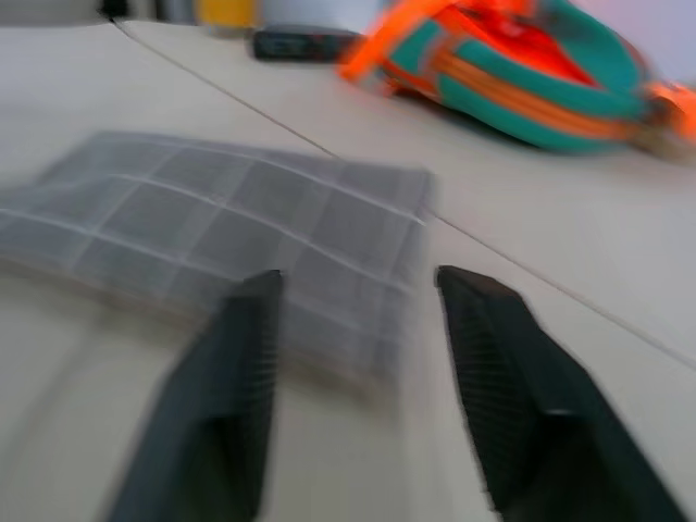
Give me the range from the camera to point (143,227). Measure in metres. Number only.

0.174

From point (257,233), how far is point (132,221)? Measure in metres. Number only.

0.052

depth of point (480,298)
Measure in metres. Number only.

0.079

How much distance lies between point (534,94) and point (449,84), point to point? Measure in metres. Number only.

0.072

Is point (534,94) more remote from the camera than point (132,221)? Reply YES or NO.

YES

From the camera's viewpoint, is point (449,84) closer in than point (584,384)? Reply YES or NO.

NO

